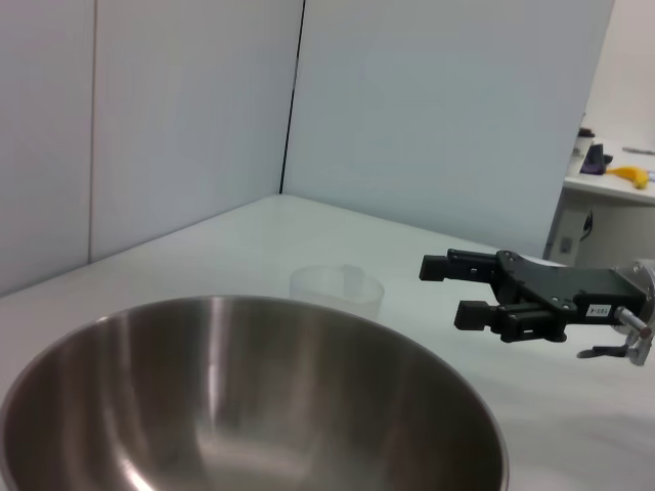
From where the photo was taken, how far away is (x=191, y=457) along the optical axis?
36.6 centimetres

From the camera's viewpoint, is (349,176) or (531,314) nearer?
(531,314)

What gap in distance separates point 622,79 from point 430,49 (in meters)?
1.944

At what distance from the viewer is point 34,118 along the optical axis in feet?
1.645

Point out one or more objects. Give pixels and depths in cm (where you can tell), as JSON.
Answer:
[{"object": "bowl", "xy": [246, 408], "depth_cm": 38.7}, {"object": "cup", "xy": [338, 292]}]

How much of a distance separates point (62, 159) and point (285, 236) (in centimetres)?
30.4

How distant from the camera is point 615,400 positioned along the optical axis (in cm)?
51.4

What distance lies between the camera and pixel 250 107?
819 millimetres

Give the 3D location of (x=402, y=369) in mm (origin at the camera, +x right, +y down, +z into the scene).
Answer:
(48, 72, 367)

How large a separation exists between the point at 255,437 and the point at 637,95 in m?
2.534

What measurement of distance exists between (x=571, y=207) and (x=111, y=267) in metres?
1.617

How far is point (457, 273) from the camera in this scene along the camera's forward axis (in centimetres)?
47.0

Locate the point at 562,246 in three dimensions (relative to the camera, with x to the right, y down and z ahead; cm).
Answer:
(74.9, -0.7, 194.6)

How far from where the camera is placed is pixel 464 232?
910 mm

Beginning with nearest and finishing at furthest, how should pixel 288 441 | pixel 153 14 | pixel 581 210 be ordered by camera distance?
pixel 288 441 → pixel 153 14 → pixel 581 210

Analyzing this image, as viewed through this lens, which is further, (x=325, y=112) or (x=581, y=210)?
(x=581, y=210)

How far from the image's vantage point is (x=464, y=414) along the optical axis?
32.9cm

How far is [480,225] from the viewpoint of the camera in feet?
2.952
